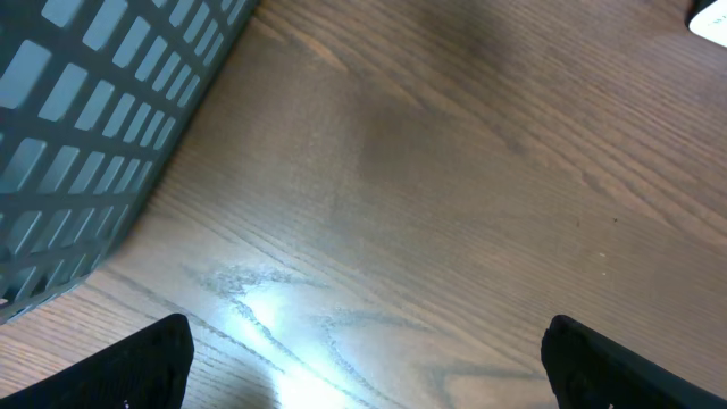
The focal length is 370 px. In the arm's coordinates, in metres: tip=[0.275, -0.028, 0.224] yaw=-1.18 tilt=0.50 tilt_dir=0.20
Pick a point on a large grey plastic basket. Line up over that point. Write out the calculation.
Large grey plastic basket: pixel (109, 63)
Going straight down, the gripper lands at: (337, 251)
Error right in the picture: about -0.115 m
Error up in the picture: about 0.105 m
Picture right, in the arm's axes = (cos(yaw), sin(yaw)) = (cos(-1.18), sin(-1.18)) = (0.381, -0.925)
Picture up, in the arm's axes = (-sin(yaw), cos(yaw)) = (0.925, 0.381)
Move = error right * picture right + error up * picture up = -0.115 * (0.381, -0.925) + 0.105 * (0.925, 0.381) = (0.053, 0.146) m
Target = tip + move = (0.275, -0.028) + (0.053, 0.146) = (0.328, 0.118) m
Length of the move = sqrt(0.053^2 + 0.146^2) = 0.155 m
Lined up to begin with (within 0.02 m)? 0.155 >= 0.02, so no
